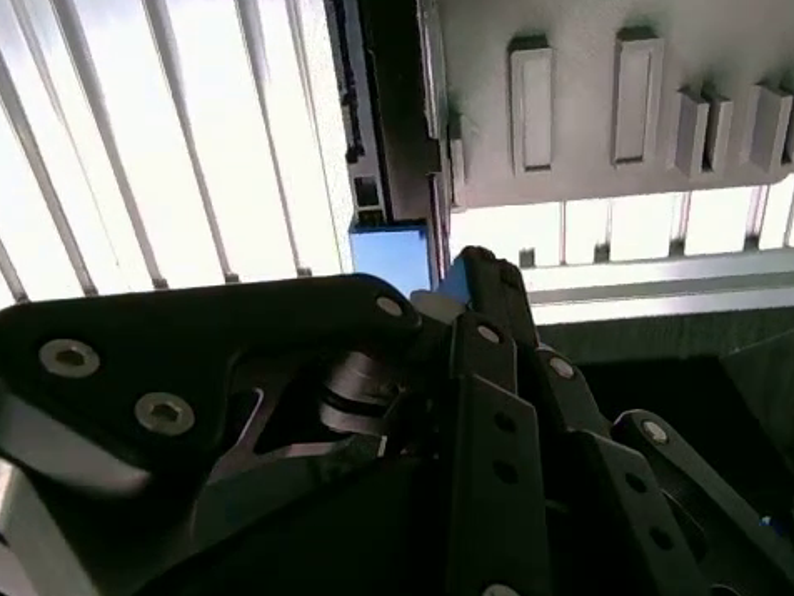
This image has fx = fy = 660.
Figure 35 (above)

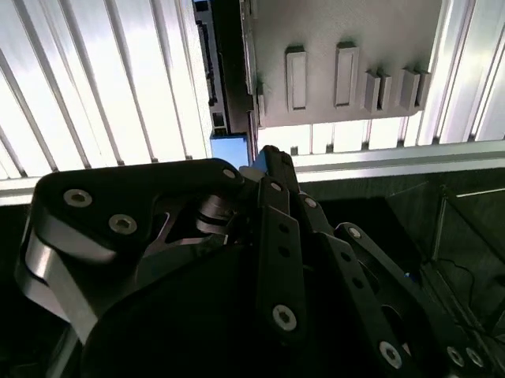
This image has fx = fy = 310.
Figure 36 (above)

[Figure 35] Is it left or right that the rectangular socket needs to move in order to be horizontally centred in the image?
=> left
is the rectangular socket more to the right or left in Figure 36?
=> right
